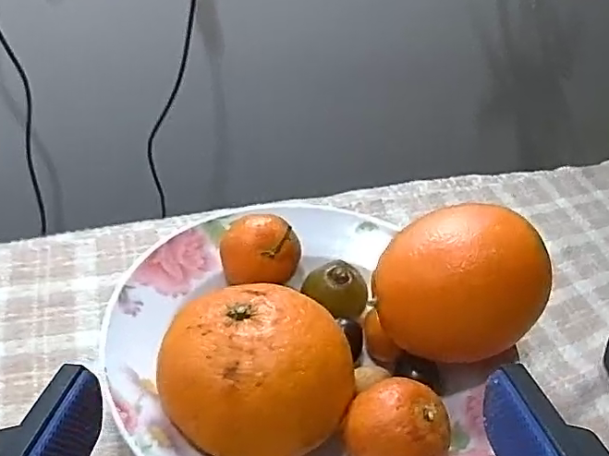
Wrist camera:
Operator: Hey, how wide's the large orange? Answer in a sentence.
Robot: Side to side, the width of the large orange is about 75 mm.
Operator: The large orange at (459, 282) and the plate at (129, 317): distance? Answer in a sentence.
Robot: Measured in 3D, the distance from the large orange to the plate is 135 mm.
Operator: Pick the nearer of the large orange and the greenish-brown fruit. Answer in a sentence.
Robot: Out of the large orange and the greenish-brown fruit, closest to the camera is the large orange.
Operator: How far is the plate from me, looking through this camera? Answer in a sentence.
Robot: The distance between the lens and the plate is 232 mm.
